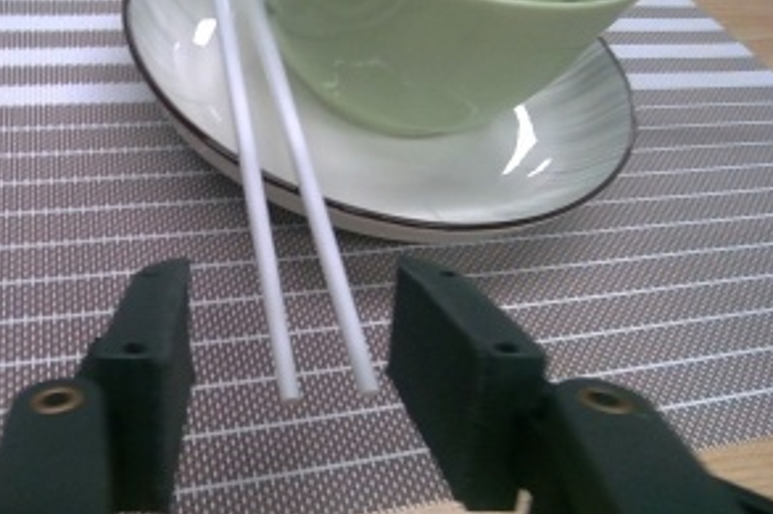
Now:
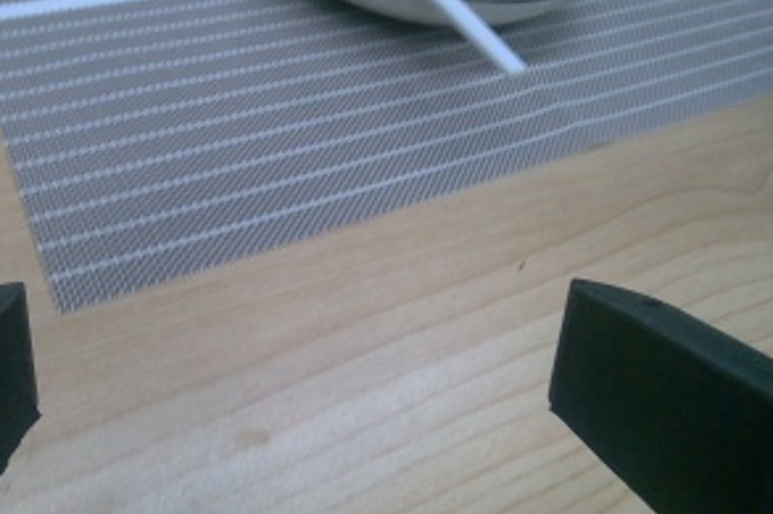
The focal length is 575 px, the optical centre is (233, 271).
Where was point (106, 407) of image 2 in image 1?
out of view
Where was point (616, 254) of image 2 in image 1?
out of view
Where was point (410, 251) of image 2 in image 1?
out of view
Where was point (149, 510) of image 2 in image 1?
out of view
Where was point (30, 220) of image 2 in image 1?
out of view
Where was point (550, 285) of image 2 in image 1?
out of view
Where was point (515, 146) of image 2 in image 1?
[390, 457]
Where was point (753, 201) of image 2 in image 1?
out of view
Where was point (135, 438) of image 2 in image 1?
out of view
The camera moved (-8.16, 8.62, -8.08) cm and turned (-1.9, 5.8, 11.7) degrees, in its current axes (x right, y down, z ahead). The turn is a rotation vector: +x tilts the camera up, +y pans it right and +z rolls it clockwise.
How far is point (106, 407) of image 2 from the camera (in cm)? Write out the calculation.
In image 1: out of view, so can't triangulate
Depth by eye ≈ 15.8 cm
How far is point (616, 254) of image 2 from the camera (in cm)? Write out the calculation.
In image 1: out of view, so can't triangulate
Depth by eye ≈ 20.5 cm
